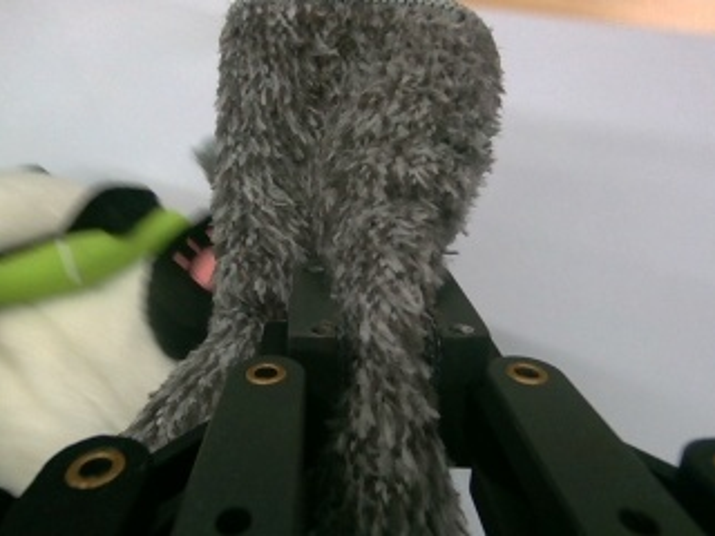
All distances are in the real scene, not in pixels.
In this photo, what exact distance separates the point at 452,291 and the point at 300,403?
37mm

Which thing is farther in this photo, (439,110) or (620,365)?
(620,365)

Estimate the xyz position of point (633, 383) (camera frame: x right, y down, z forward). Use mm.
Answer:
(111, 46, 202)

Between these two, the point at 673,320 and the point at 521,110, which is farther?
the point at 521,110

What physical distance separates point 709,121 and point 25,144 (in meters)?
0.424

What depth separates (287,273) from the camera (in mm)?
100

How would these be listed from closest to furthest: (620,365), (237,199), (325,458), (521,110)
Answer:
(325,458) < (237,199) < (620,365) < (521,110)

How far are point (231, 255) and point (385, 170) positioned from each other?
3.7 centimetres

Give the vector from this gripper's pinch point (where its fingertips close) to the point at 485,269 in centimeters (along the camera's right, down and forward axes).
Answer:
(5.8, -0.6, 11.9)

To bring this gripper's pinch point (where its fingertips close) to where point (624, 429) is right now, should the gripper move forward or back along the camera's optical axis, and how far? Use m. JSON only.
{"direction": "forward", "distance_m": 0.083}

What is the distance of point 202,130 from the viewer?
1.007ft

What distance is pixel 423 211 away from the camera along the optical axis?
90 mm

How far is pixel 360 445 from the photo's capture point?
0.241 ft

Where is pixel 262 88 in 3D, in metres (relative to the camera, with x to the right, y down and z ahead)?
(-0.020, -0.038, 0.100)

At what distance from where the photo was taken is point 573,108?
25.7cm

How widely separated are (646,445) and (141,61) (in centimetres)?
38.4

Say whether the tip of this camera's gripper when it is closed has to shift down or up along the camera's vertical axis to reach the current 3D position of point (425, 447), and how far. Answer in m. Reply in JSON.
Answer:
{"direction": "down", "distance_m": 0.021}

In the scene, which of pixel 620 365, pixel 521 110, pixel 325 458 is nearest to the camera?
pixel 325 458

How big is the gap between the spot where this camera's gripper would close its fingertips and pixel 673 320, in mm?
161

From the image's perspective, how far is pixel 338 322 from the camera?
0.268 feet

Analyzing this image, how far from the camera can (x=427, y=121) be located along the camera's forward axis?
93 mm

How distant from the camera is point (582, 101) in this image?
0.258 metres

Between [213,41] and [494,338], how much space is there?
0.282 m

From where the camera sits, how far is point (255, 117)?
0.332ft

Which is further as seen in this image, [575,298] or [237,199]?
[575,298]

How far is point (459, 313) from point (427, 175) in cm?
2.6

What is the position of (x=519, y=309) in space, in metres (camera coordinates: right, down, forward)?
(0.072, 0.018, 0.221)
